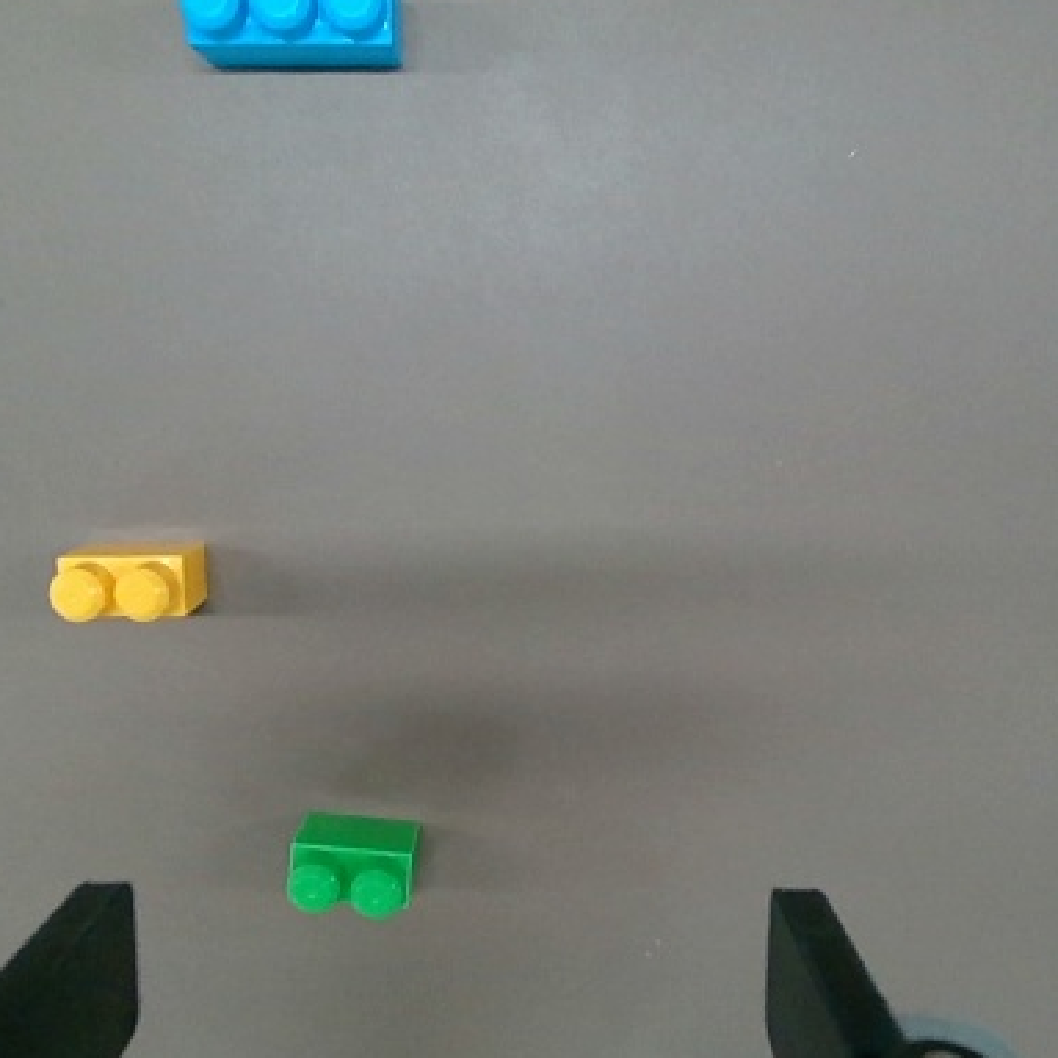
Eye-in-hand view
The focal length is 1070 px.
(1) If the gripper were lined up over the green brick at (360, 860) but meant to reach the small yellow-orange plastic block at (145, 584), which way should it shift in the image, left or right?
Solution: Left.
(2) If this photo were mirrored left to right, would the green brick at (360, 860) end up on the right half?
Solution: Yes.
